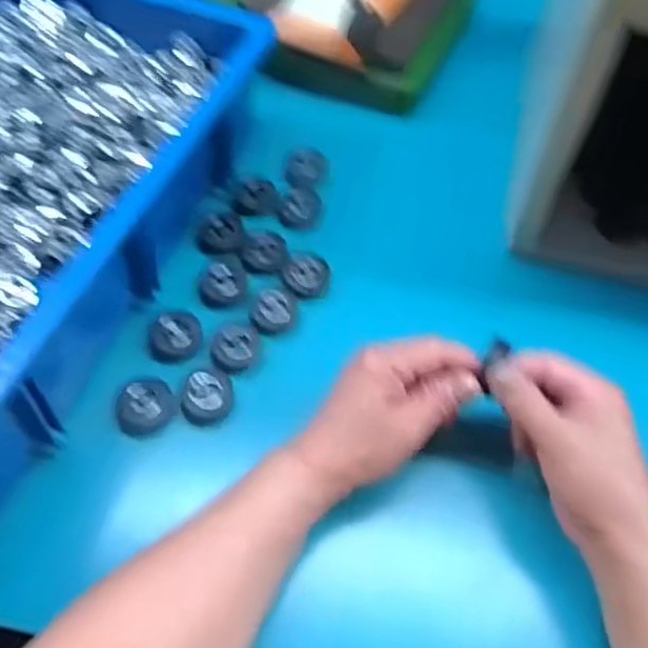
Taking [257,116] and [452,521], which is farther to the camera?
[257,116]

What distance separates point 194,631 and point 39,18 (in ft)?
1.71

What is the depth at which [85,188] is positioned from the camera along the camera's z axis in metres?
0.52

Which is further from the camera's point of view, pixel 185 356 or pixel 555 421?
pixel 185 356

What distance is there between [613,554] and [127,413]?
307 mm

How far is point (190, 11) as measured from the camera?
0.56 m

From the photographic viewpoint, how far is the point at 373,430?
40.6 centimetres

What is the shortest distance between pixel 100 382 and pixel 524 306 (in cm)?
34.4

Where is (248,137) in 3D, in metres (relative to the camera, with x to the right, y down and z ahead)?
(-0.065, -0.162, 0.584)

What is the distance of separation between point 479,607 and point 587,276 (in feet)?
0.93

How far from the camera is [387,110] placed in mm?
651

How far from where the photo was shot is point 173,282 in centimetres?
53.9

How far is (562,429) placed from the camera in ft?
1.32

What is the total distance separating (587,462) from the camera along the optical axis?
39.4 centimetres

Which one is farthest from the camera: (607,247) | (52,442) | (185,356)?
(607,247)

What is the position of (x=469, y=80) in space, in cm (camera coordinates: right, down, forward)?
(14.5, -24.4, 67.6)

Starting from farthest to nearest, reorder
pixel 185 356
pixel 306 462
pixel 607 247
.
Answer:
pixel 607 247 → pixel 185 356 → pixel 306 462

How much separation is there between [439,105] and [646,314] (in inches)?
10.61

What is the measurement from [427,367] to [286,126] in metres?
0.28

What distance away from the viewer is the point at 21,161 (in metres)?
0.53

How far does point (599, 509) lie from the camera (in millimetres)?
389

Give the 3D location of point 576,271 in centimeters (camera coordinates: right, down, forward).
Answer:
(21.0, -4.4, 57.5)

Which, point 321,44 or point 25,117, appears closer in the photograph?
point 25,117
